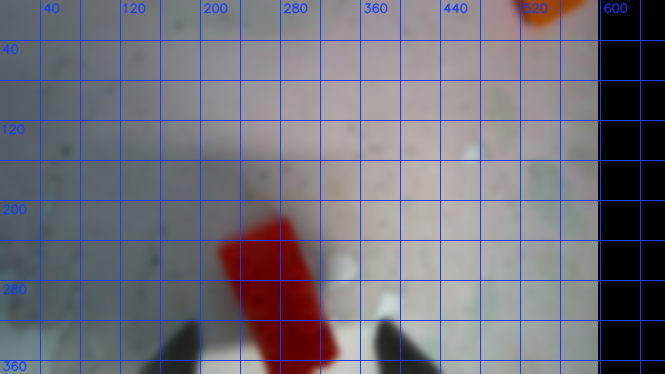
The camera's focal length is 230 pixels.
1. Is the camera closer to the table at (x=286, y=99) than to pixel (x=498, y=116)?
yes
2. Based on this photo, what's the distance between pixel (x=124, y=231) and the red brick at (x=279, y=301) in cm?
About 7.2 cm, straight-line.
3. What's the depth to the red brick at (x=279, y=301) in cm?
Depth: 9.1 cm.
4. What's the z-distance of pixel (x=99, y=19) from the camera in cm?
Estimated at 9.2 cm.
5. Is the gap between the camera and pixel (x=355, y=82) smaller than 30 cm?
yes
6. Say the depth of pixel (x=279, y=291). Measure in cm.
Looks like 9.1 cm.
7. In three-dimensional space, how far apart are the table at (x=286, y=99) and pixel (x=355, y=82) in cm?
It's about 3.7 cm.
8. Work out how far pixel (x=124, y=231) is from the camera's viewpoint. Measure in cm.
Its depth is about 9.4 cm.
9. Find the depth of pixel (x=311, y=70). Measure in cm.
About 11.4 cm from the camera.
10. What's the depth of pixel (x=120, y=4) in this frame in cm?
Pixel (x=120, y=4) sits about 9.4 cm away.
